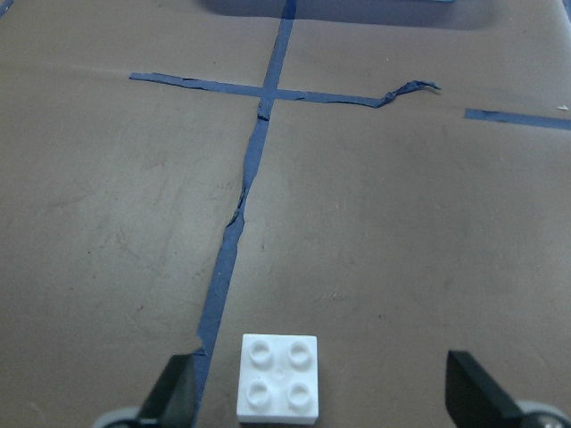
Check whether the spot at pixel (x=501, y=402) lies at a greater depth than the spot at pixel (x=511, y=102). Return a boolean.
False
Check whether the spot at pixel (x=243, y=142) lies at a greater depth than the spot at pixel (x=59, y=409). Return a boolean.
True
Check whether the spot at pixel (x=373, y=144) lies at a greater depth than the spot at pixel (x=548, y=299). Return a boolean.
True
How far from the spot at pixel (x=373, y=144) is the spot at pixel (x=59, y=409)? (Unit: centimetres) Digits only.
22.0
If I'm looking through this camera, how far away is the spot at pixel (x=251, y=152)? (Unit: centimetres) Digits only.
26.1
